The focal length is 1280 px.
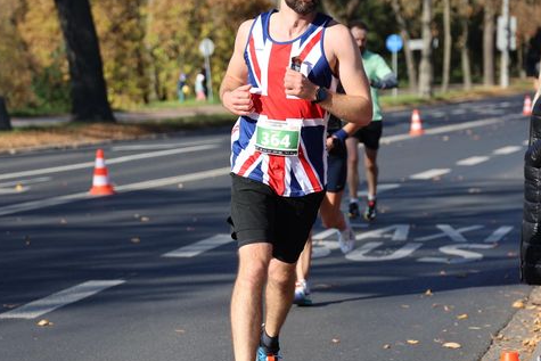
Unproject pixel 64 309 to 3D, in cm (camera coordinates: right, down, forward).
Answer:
(-135, 84, 843)

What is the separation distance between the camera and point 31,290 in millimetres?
9128

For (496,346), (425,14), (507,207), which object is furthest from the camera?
(425,14)

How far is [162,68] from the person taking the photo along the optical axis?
60.6 m

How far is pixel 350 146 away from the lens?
502 inches

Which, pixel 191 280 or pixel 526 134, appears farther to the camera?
pixel 526 134

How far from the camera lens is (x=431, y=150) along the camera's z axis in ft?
78.0

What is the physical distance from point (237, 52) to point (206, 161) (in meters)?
16.5

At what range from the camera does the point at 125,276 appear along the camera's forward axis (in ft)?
32.2

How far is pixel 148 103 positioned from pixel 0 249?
4789 centimetres

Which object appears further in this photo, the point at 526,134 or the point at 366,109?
the point at 526,134

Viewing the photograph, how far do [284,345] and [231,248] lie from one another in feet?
13.3

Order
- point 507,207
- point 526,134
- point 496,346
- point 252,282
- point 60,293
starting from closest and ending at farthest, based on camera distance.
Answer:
point 252,282 < point 496,346 < point 60,293 < point 507,207 < point 526,134

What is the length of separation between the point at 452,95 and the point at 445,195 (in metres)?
42.0

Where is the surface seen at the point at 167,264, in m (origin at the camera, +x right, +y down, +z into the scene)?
(-0.83, 0.68, 10.40)

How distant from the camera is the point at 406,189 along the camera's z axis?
16589 millimetres

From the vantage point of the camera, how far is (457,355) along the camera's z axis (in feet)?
23.0

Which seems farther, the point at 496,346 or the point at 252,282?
the point at 496,346

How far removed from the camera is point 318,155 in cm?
564

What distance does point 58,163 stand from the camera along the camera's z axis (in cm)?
2257

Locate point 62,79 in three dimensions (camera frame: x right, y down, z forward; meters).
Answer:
(-9.51, -4.63, 58.51)

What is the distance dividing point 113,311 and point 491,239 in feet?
15.3

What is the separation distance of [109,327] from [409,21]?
72.2 meters
